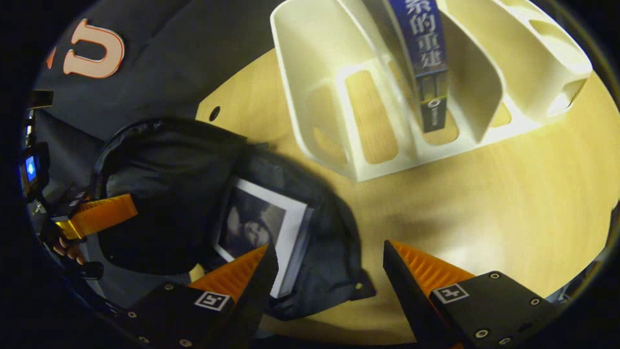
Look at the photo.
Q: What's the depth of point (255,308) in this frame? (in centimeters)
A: 8.6 cm
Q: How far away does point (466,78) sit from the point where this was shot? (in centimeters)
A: 13.8 cm
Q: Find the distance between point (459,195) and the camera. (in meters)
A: 0.183 m
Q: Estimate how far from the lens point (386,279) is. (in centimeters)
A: 20.6 cm
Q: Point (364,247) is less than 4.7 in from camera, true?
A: no
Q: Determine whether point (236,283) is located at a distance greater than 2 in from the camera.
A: yes
